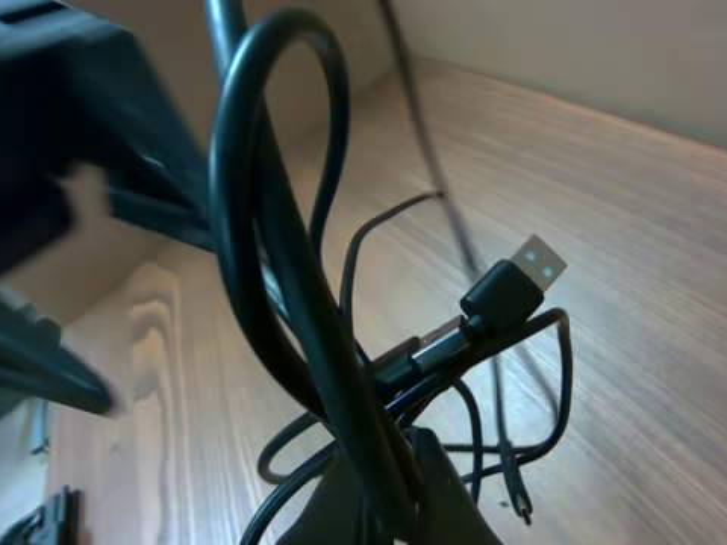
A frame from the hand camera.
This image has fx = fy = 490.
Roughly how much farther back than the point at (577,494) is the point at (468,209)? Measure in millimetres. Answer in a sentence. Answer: From the viewpoint, the point at (468,209) is farther than the point at (577,494) by approximately 227 mm.
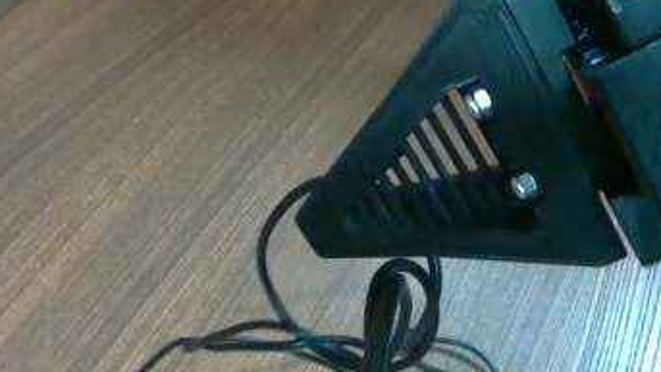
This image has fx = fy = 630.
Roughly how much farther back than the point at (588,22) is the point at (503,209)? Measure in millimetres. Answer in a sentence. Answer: From the viewpoint, the point at (503,209) is farther than the point at (588,22) by approximately 26 mm.
